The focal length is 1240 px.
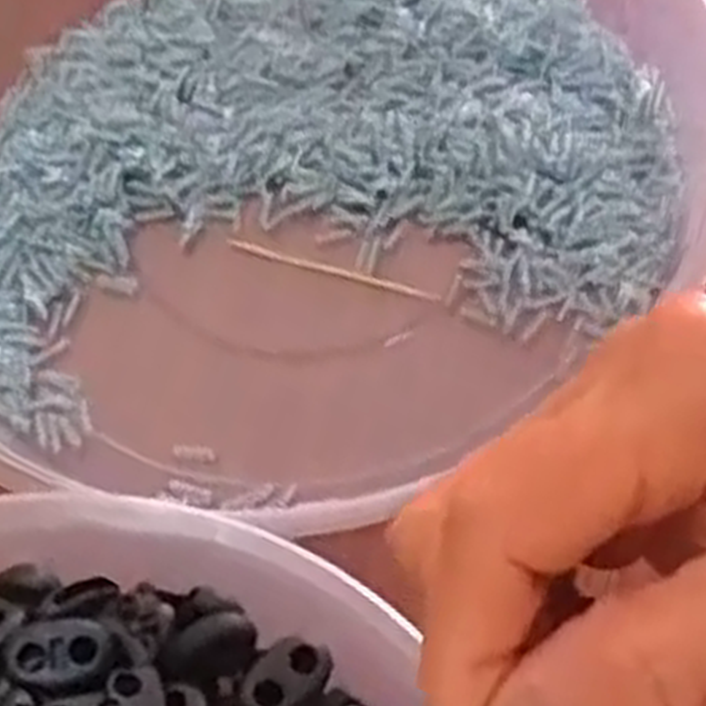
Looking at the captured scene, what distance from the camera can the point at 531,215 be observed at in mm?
347

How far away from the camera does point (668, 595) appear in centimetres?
18.5

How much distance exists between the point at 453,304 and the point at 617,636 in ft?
0.550

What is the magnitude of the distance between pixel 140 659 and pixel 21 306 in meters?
0.124

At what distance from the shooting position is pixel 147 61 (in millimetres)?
397

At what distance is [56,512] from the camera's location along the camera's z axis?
288 millimetres

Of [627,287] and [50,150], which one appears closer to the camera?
[627,287]

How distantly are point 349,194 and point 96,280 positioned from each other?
75 mm

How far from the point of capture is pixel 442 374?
0.333m

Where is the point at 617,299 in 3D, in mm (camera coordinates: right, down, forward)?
(71, -14, 330)

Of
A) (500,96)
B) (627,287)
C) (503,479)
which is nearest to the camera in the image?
(503,479)

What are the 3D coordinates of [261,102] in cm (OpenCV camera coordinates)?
(-2.7, -7.5, 38.1)

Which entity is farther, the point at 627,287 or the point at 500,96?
the point at 500,96

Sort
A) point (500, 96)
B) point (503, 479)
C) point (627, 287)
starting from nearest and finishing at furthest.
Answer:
point (503, 479) → point (627, 287) → point (500, 96)

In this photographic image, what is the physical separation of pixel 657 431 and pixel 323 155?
20.3 centimetres

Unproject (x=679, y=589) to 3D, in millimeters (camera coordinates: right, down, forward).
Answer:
(50, 36, 185)

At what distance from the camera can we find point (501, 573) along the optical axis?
18.8 cm

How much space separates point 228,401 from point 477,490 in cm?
15.8

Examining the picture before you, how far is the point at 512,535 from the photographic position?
187 mm

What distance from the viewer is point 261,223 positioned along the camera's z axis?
365 mm

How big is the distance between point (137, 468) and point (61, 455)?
0.020m

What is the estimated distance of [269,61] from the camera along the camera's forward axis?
1.287 feet
